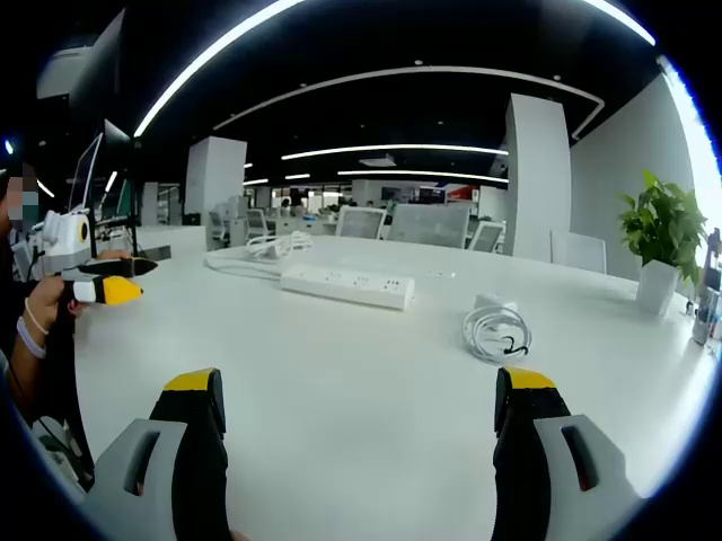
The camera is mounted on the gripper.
viewer distance to the charger at (496, 329)	0.8 ft
more remote of point (267, 375) and point (276, 201)	point (276, 201)
Distance (point (531, 216), the charger at (496, 329))	8.1 ft
point (394, 258) distance from viewpoint	2.2 ft
camera-to-point (251, 306) distance	1.0 ft
shallower of point (332, 196) and point (258, 231)	point (258, 231)
